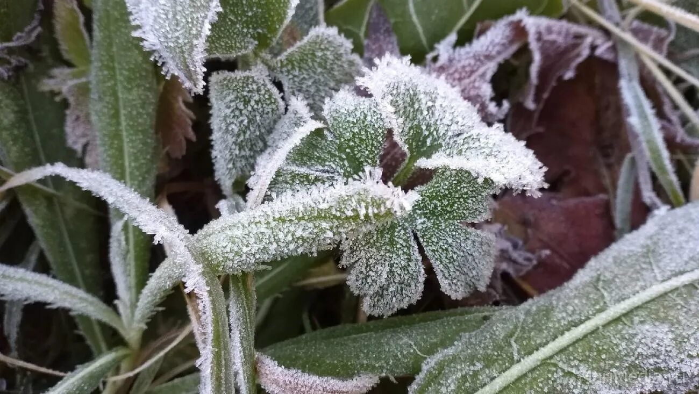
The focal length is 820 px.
> So how far away from us is the rosette of leaves @ (425,149) in this picture? [cm]
approximately 14.0 cm
> Tell me how far into the scene the green leaf @ (377,344) sits, measured from the camera. [cm]
approximately 15.0 cm
> Let me know the depth of the dry brown leaf @ (175,118). [cm]
approximately 15.9 cm
> How far does the camera sit from point (561,207)? [cm]
approximately 17.5 cm
> What's the camera's distance to point (610,151)? [cm]
approximately 18.4 cm
